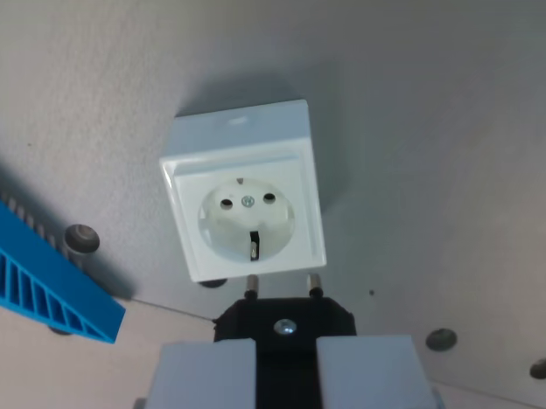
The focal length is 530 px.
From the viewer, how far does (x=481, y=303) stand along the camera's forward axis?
296mm

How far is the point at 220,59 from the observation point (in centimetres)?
23.4

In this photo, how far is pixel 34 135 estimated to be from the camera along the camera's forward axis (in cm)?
25.3

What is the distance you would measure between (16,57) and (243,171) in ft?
0.388

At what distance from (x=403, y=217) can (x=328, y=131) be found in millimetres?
62

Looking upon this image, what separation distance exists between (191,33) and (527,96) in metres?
0.153

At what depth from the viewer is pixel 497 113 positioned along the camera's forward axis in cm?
24.4

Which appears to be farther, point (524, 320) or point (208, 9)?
point (524, 320)

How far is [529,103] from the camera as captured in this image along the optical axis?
242 mm

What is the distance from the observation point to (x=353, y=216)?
270mm

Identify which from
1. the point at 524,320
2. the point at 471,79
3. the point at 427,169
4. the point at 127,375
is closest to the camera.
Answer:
the point at 471,79

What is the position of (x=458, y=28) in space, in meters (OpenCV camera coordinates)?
(0.079, -0.075, 0.227)

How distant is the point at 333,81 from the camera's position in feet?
0.780

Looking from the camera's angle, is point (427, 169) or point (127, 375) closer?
point (427, 169)

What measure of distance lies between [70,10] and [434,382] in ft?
0.934

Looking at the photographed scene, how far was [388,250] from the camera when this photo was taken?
28.0 centimetres

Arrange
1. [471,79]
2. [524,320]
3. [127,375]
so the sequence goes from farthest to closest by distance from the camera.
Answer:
[127,375] > [524,320] > [471,79]

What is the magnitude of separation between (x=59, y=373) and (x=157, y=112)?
18.6 centimetres

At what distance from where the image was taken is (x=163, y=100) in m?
0.243

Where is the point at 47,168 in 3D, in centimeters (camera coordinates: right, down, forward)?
(-11.0, -1.8, 26.1)

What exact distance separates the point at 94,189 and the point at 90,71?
0.059 m

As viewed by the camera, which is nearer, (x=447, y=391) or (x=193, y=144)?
(x=193, y=144)

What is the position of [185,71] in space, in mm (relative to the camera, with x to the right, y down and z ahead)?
(-39, -60, 237)
